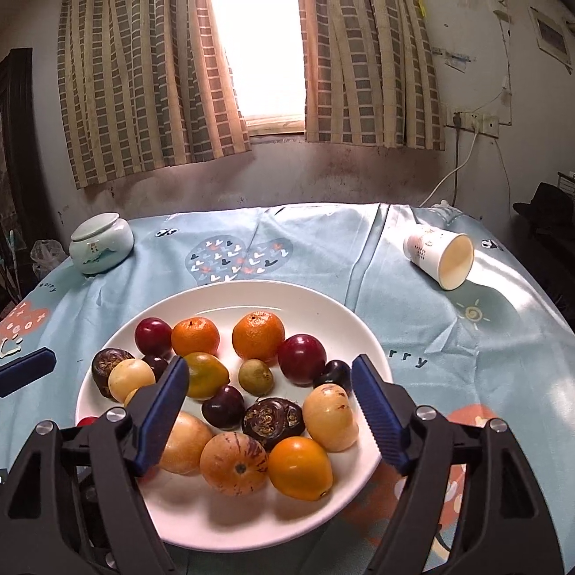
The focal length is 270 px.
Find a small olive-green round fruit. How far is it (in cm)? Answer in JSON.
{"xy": [256, 376], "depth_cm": 19.8}
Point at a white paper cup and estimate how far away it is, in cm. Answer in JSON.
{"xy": [439, 254], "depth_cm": 26.5}
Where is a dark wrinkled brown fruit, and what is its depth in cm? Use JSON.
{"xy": [273, 419], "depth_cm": 16.6}
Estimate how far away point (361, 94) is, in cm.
61.3
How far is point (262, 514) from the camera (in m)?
0.125
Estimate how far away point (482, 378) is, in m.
0.177
